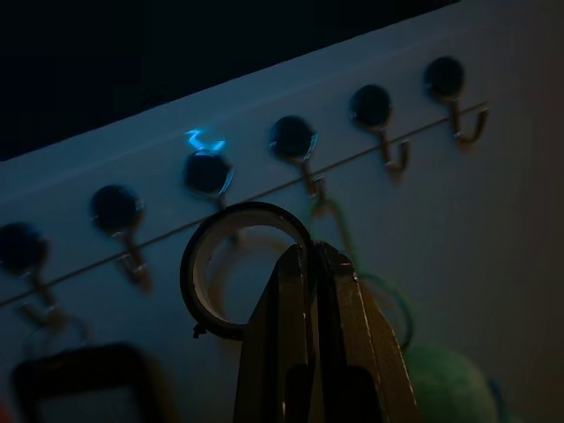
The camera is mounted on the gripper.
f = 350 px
Say how far point 193,246 is from point 327,266. Report lengths in inches.
Answer: 1.8 inches
Depth of point 259,345 from the viewer, in inches?
Answer: 2.9 inches
Give an estimate of the distance between point 230,226 and point 403,382. Report lengths in inches.
Answer: 3.1 inches
Q: distance between point 259,345 and point 405,386, in inches?
Answer: 1.2 inches
Looking from the camera, how much further away is point 193,246 than point 382,363, in inches?
Answer: 1.8 inches
Camera distance of point 230,226, in inches?
Answer: 4.9 inches
Tell me: point 403,382 or point 327,266, which is nearer the camera?
Answer: Point 403,382
What is the distance between the camera and point 405,386, in inches?
Answer: 2.6 inches
